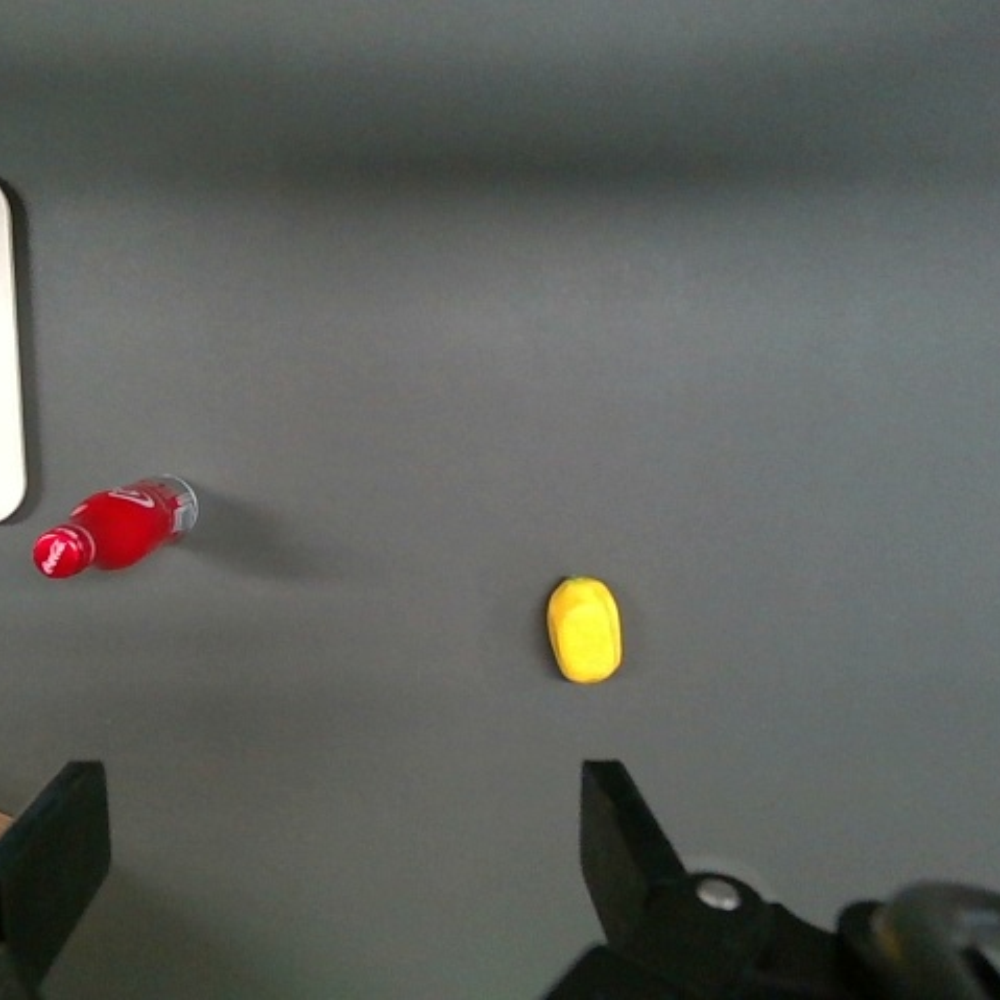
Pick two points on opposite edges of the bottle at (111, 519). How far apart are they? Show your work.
Actual size ≈ 5.0 cm
Edge pixels: (104, 493), (126, 567)
Size in the image = sqrt((126 - 104)^2 + (567 - 493)^2) = 77 px
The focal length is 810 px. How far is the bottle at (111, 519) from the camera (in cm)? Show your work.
Depth = focal length * actual size / size in the image = 810 * 5.0 / 77 = 52.6 cm
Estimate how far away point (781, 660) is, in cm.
62.2
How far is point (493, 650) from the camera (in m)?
0.629
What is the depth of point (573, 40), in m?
0.568
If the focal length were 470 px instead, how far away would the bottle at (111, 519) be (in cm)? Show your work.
Depth = focal length * actual size / size in the image = 470 * 5.0 / 77 = 30.5 cm
